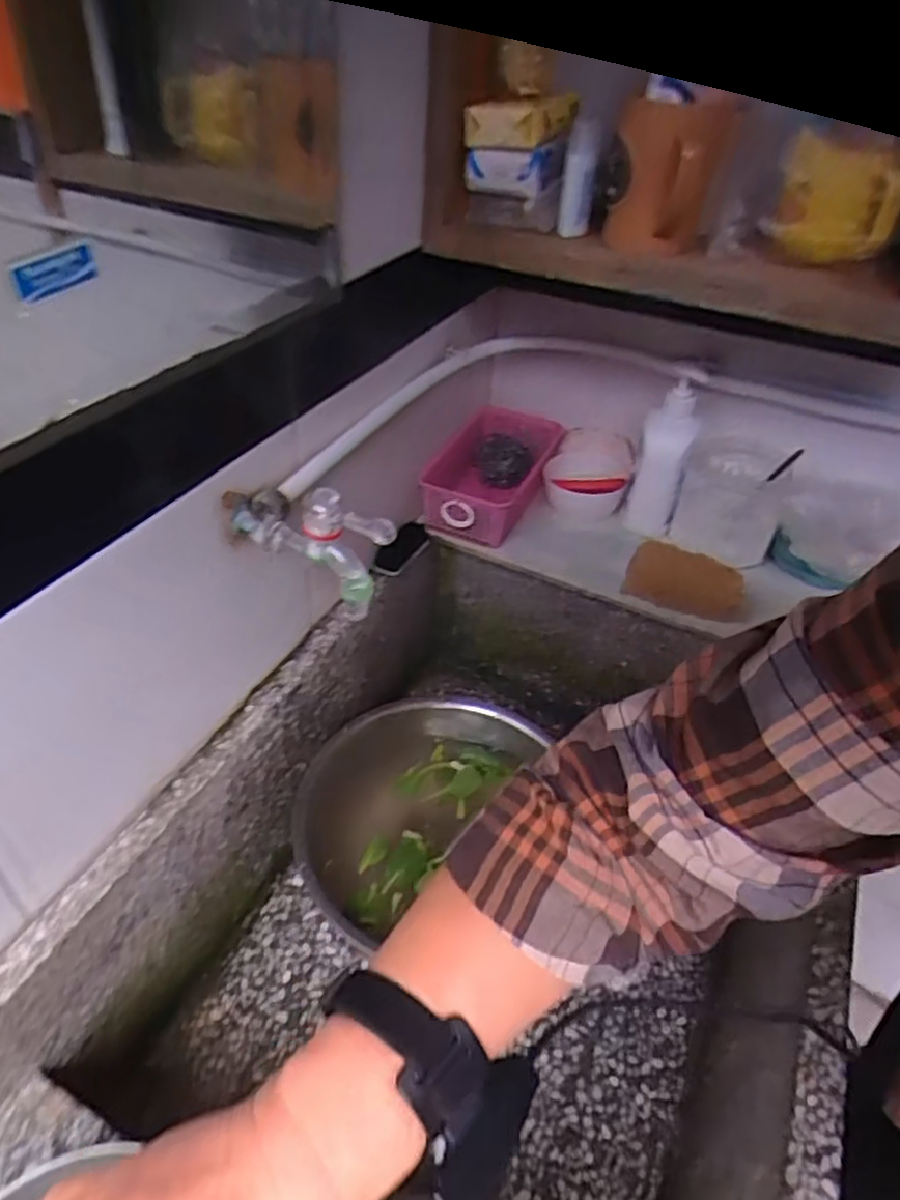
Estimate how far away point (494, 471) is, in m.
0.772
